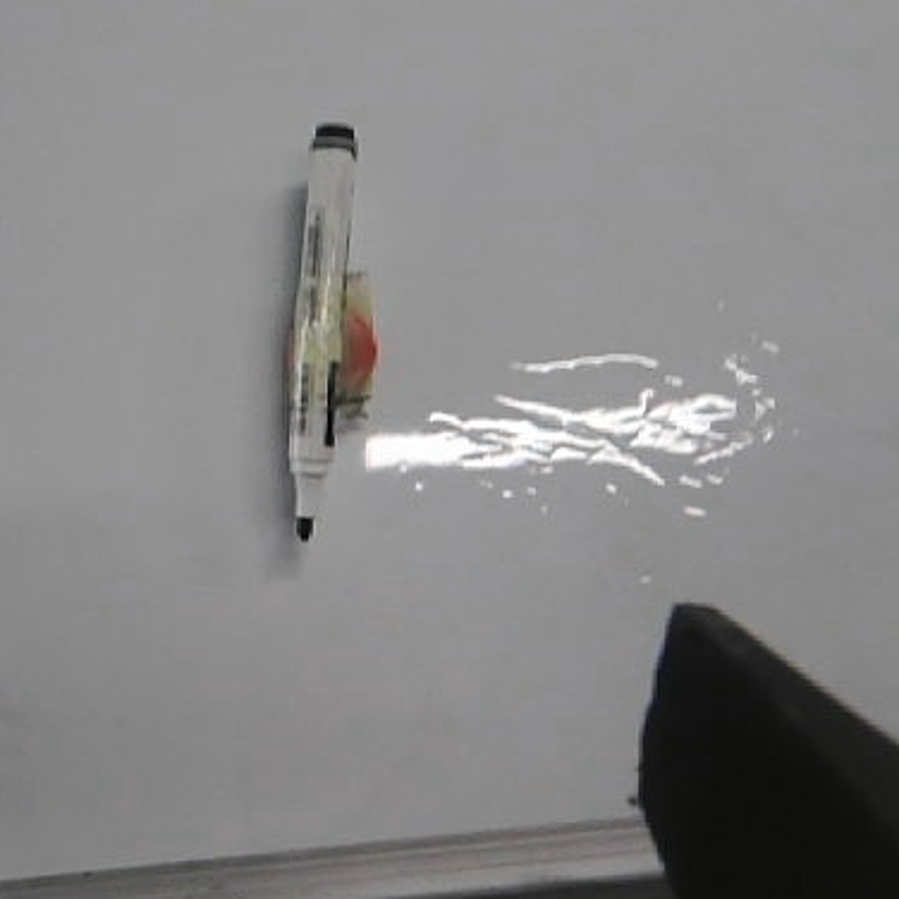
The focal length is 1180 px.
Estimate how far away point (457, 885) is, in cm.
37.7
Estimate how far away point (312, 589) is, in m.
0.389
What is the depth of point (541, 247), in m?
0.405
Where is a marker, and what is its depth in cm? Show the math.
Pixel: (333, 151)
Opposite edges: (305, 539), (331, 126)
Apparent size = √((331 − 305)² + (539 − 126)²) = 414 px
Physical size ≈ 13.4 cm
Depth = focal length × physical size ÷ apparent size = 1180 × 13.4 ÷ 414 = 38.2 cm
